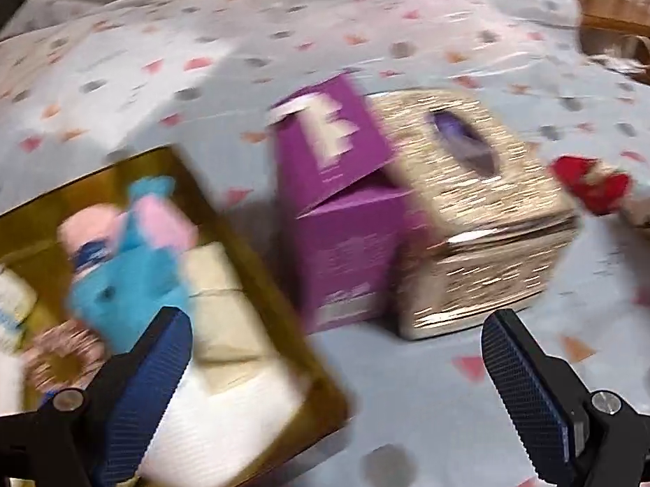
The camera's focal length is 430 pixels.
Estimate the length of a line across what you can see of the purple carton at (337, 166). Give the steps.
Real size ≈ 16.2 cm
Endpoints: (322, 82), (364, 318)
Size in the image = √((364 - 322)² + (318 - 82)²) = 240 px
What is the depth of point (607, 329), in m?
0.287
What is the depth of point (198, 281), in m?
0.283
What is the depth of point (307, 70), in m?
0.609
